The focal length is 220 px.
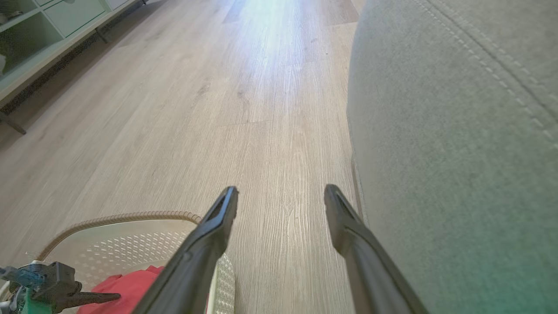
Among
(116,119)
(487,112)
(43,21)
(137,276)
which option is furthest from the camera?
(43,21)

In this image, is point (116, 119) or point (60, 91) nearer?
point (116, 119)

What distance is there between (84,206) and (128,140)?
233 millimetres

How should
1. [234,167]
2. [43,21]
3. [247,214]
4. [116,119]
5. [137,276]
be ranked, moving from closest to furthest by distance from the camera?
[137,276]
[247,214]
[234,167]
[116,119]
[43,21]

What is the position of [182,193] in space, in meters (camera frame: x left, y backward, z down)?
(0.230, -0.520, 0.089)

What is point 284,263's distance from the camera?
0.377 m

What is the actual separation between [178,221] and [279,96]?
0.509 m

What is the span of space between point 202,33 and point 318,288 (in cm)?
136.0

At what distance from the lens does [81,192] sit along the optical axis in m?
0.592

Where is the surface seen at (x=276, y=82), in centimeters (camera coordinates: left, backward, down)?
(0.5, -75.2, -25.8)

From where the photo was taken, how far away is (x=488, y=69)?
3.93 inches

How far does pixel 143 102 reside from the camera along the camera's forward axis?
2.778ft

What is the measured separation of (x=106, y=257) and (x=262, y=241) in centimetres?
26.1

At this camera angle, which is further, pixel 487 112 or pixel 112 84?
pixel 112 84

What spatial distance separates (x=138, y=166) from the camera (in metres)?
0.611

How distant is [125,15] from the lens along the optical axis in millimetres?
1944

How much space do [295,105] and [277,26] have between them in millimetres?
659

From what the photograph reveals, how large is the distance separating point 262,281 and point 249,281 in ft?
0.076

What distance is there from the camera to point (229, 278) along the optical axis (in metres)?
0.326

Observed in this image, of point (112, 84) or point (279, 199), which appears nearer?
point (279, 199)

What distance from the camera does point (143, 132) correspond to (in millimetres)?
712

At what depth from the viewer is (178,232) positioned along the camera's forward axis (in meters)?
0.309

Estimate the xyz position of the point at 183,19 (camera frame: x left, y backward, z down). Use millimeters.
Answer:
(656, -1486, -952)
